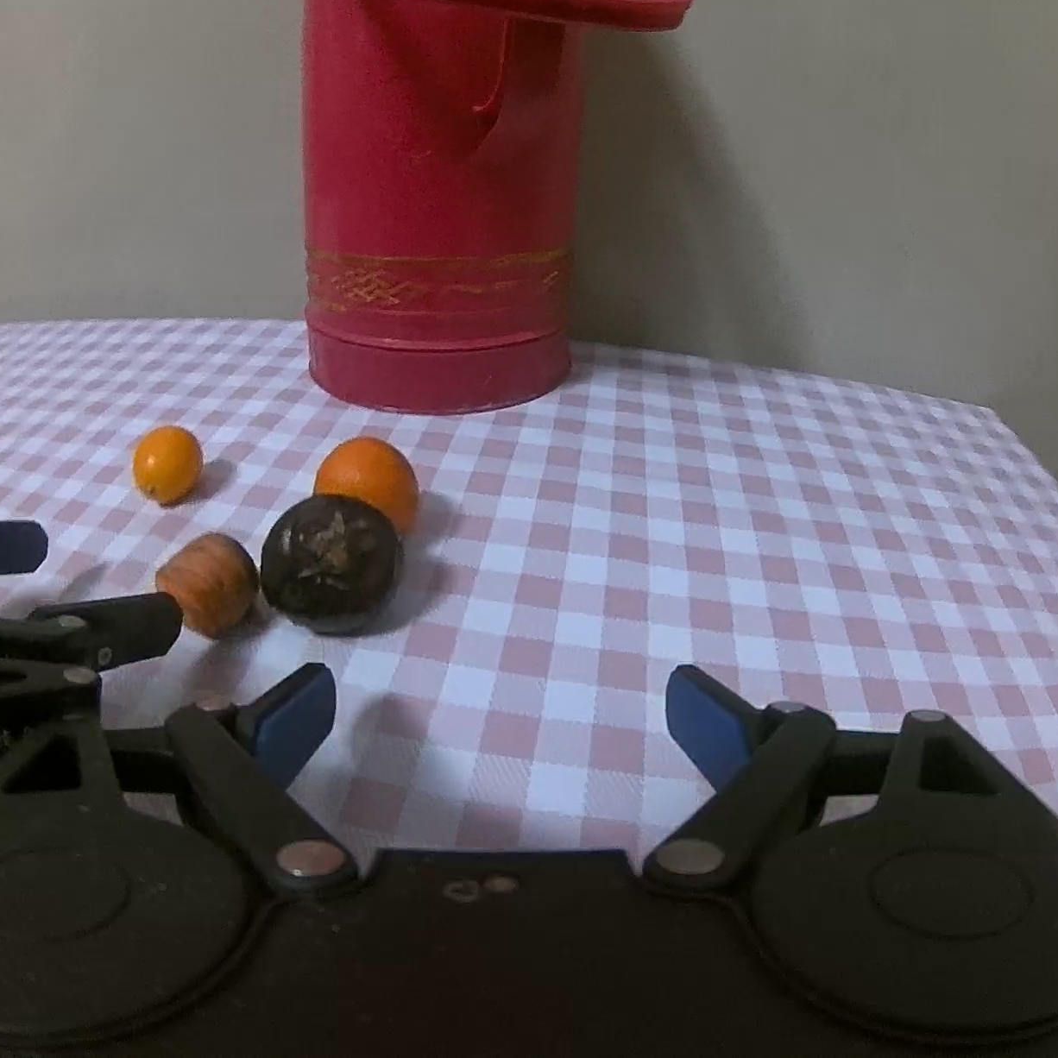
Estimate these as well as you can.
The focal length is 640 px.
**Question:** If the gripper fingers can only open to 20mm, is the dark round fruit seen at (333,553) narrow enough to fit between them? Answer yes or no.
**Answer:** no

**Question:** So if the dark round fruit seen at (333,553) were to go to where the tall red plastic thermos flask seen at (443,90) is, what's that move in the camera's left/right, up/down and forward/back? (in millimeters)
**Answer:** 22 right, 190 up and 46 forward

